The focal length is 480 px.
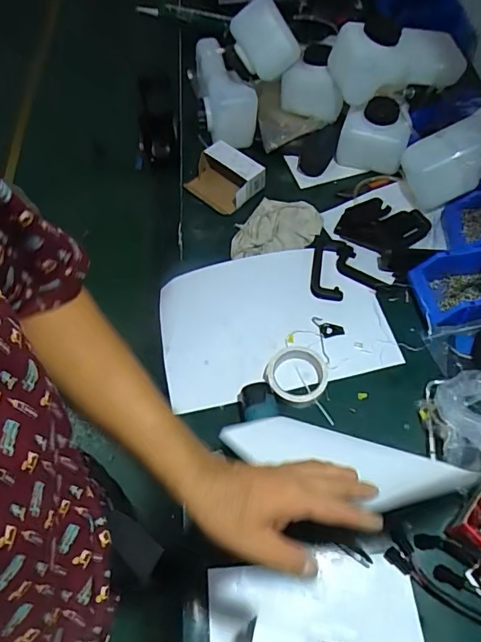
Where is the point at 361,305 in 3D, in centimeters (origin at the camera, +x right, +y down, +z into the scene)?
(21.6, -2.8, 85.1)

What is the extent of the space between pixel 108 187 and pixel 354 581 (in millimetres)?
1874

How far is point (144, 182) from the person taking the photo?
1.97m

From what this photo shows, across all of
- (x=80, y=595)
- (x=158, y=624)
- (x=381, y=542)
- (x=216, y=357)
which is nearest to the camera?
(x=80, y=595)

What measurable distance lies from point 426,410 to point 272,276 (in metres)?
0.34

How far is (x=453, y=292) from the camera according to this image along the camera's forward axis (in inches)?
34.19

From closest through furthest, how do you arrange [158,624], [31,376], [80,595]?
[31,376] < [80,595] < [158,624]

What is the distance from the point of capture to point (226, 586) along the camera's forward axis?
634 mm

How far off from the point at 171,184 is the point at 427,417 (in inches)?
56.81

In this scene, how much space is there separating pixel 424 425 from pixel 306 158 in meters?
0.59

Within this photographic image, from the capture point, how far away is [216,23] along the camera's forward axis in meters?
1.04

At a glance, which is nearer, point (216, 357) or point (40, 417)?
point (40, 417)

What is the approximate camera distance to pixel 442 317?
0.80 m

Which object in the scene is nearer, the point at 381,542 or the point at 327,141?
the point at 381,542

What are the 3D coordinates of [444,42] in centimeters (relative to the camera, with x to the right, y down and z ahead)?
(37.2, -50.7, 86.6)

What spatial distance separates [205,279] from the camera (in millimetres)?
877

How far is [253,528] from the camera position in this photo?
0.39m

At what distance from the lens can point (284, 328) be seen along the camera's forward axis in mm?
826

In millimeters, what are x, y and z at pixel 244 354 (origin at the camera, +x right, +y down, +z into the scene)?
(6, 56, 806)

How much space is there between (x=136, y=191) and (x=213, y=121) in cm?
102.6

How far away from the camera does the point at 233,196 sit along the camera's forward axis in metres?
0.94

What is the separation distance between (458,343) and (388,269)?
0.18m

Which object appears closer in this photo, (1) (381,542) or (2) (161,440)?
(2) (161,440)
